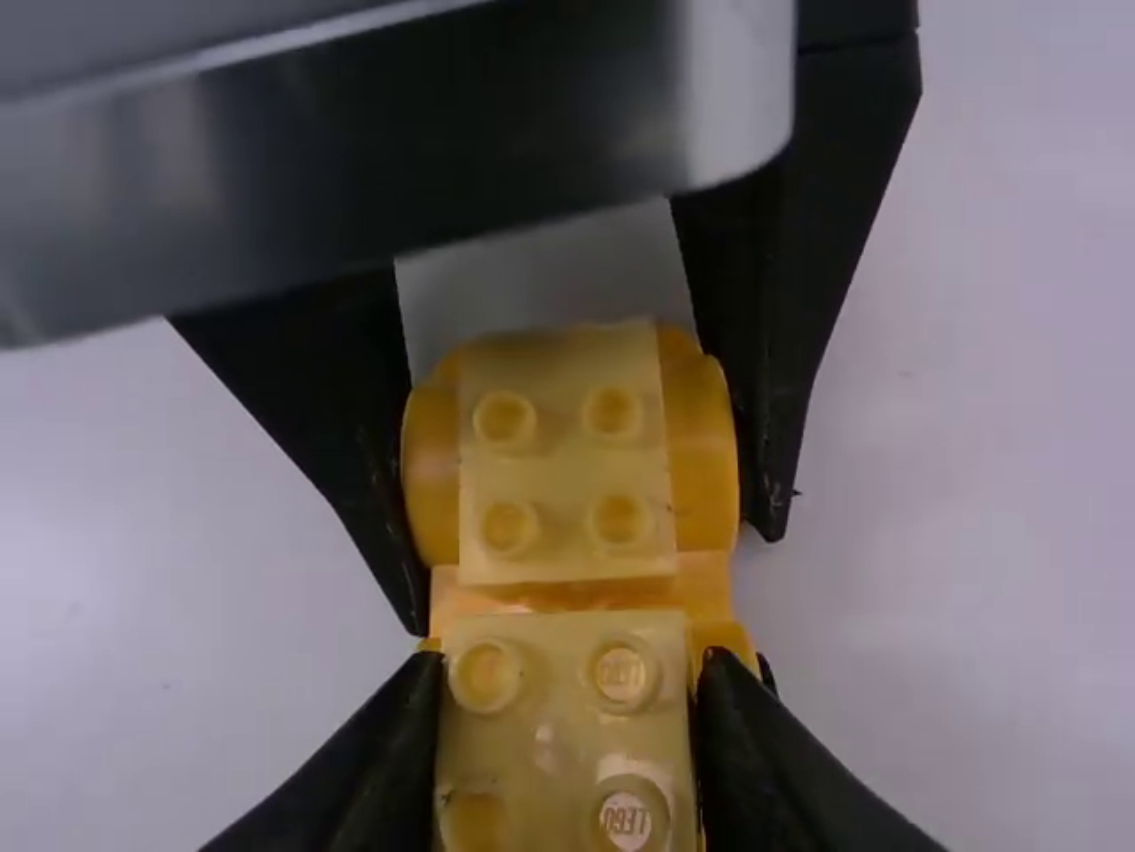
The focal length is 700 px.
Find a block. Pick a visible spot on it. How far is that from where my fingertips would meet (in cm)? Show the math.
Where the fingertips would meet: at (574, 689), depth ≈ 9.5 cm
Block: at (564, 726), depth ≈ 8.8 cm
Forward = object depth - fingertip depth = 8.8 - 9.5 = -0.7 cm
Right of the fingertips ≈ -0.1 cm
Down from the fingertips ≈ 0.2 cm
Distance = sqrt(forward^2 + right^2 + down^2) = sqrt((-0.7)^2 + (-0.1)^2 + 0.2^2) = 0.7 cm
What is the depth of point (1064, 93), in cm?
16.1
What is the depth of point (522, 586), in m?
0.099
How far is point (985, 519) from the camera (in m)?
0.133
